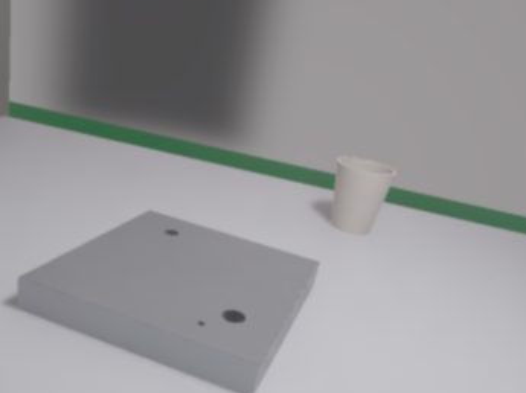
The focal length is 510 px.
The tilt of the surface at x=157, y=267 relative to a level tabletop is 0°.
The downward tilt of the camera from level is 17°.
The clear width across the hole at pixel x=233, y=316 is 2.1 centimetres.
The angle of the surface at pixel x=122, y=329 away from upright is 0°.
